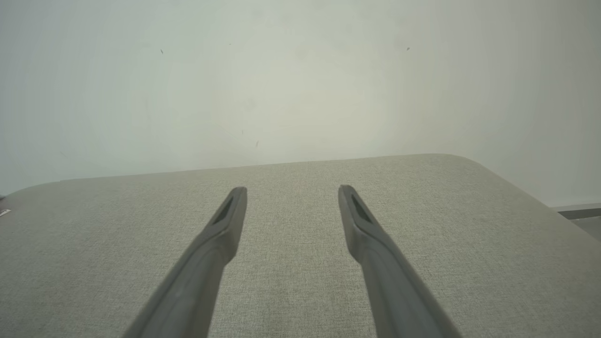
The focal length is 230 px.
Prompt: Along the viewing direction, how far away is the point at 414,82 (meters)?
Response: 0.542

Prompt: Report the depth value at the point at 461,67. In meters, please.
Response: 0.524

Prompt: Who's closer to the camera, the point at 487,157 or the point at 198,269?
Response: point at 198,269

